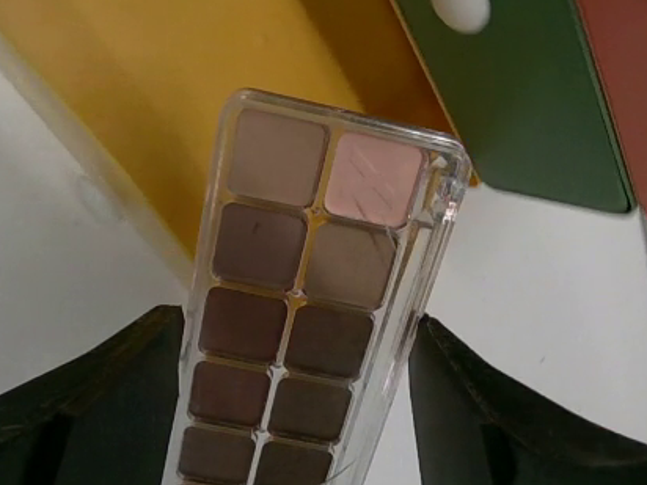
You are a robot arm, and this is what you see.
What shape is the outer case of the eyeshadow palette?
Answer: A rectangle with rounded corners
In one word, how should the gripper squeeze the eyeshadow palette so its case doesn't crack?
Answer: Gently
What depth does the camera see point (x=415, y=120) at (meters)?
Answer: 0.335 m.
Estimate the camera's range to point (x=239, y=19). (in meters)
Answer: 0.274 m.
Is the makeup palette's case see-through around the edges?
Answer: Yes, it's clear
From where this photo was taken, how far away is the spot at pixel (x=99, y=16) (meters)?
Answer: 0.242 m.
